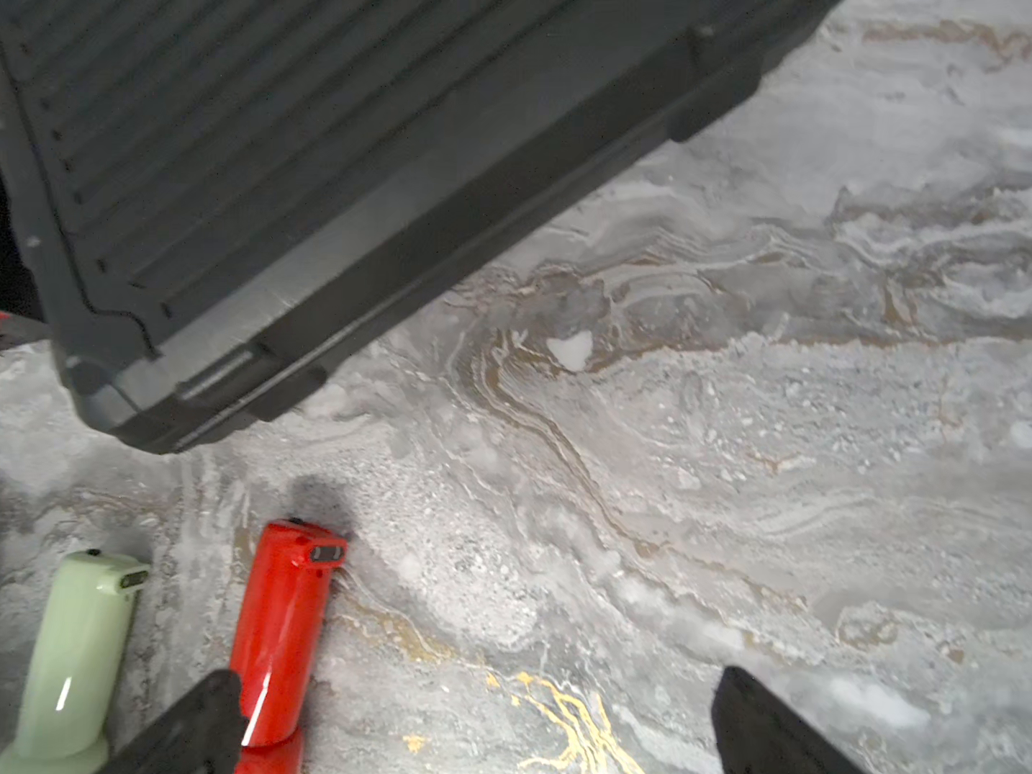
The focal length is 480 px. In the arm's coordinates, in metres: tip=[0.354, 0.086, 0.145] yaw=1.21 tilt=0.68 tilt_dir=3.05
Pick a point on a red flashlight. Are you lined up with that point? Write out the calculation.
Red flashlight: at (279, 659)
Going straight down, the gripper lands at: (543, 597)
Gap right in the picture ≈ -0.114 m
Gap up in the picture ≈ -0.025 m
Picture right, in the arm's axes = (cos(yaw), sin(yaw)) = (cos(1.21), sin(1.21)) = (0.353, 0.936)
Picture up, in the arm's axes = (-sin(yaw), cos(yaw)) = (-0.936, 0.353)
Move = gap right · picture right + gap up · picture up = -0.114 · (0.353, 0.936) + (-0.025) · (-0.936, 0.353) = (-0.017, -0.116) m
Target = tip + move = (0.354, 0.086) + (-0.017, -0.116) = (0.337, -0.030) m
Length of the move = √((-0.017)² + (-0.116)²) = 0.117 m
Lined up (within 0.02 m)? 0.117 ≥ 0.02, so no
